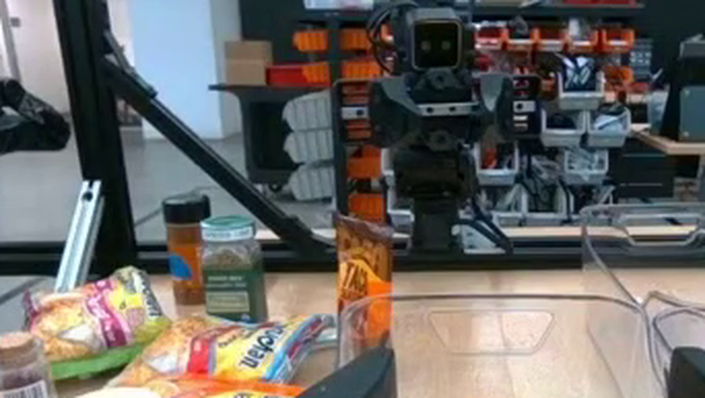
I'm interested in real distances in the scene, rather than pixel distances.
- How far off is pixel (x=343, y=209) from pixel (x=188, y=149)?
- 2.15 metres
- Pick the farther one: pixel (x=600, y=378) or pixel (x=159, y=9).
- pixel (x=159, y=9)
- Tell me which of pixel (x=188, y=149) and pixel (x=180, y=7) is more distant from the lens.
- pixel (x=180, y=7)
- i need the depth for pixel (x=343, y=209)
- 2.91 metres
